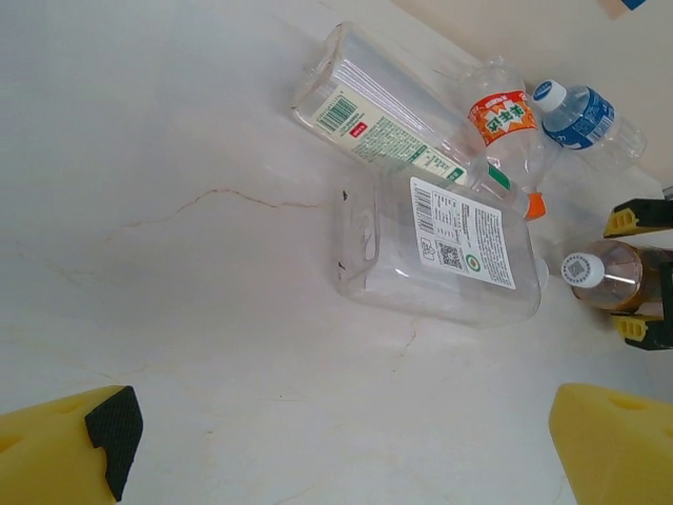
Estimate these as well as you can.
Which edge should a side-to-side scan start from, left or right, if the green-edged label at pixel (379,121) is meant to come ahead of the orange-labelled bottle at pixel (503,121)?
left
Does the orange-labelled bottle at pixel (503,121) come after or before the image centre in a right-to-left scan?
before
